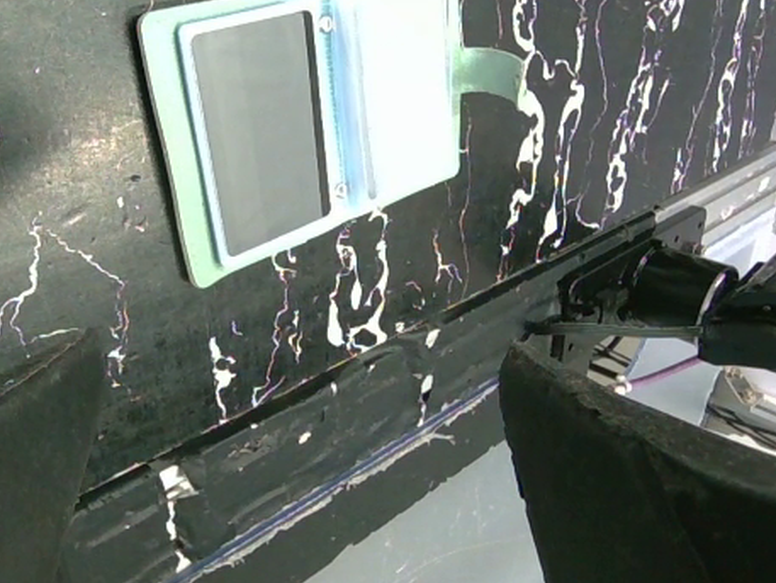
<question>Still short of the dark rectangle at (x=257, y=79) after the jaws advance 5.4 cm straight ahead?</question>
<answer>yes</answer>
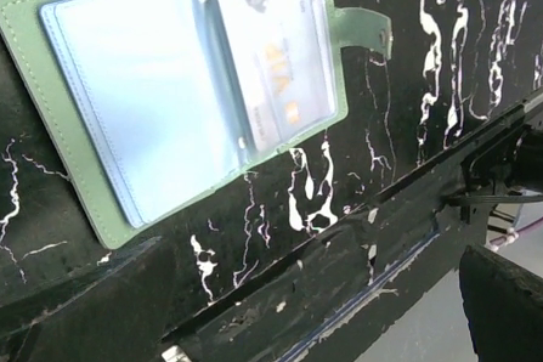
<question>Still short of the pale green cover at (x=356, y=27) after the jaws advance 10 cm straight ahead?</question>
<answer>yes</answer>
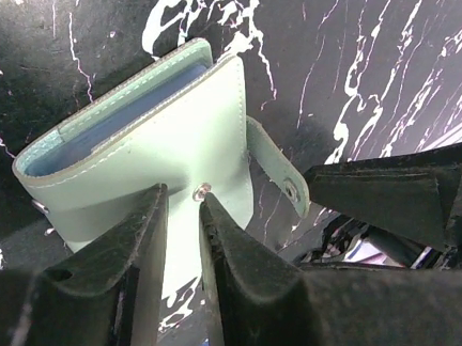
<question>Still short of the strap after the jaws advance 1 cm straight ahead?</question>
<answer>yes</answer>
